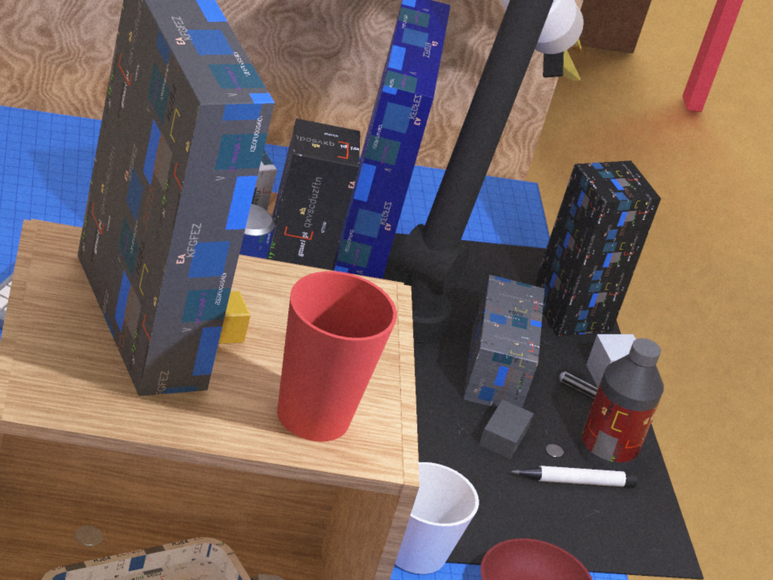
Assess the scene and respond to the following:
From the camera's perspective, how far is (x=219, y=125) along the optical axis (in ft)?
5.230

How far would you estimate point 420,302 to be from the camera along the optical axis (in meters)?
2.397

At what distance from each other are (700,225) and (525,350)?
1.964 m

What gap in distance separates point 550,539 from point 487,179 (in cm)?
62.6

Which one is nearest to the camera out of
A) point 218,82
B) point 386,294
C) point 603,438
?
point 218,82

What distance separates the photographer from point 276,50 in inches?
105.59

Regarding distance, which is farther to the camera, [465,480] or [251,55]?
[251,55]

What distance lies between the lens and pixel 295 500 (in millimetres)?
2084

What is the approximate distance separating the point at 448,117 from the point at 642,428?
0.621 meters

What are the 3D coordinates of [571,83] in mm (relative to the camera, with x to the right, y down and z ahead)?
(377, -421, 4542)

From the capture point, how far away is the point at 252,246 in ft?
7.532

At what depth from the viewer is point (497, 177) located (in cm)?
271.6

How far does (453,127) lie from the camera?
277.2 cm

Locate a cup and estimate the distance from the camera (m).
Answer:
(436, 519), 2.166 m

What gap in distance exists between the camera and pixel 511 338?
7.672ft

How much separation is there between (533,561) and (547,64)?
0.566 meters

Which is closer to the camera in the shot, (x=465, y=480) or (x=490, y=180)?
(x=465, y=480)

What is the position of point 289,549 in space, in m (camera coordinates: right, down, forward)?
(-0.092, 0.245, 2.104)
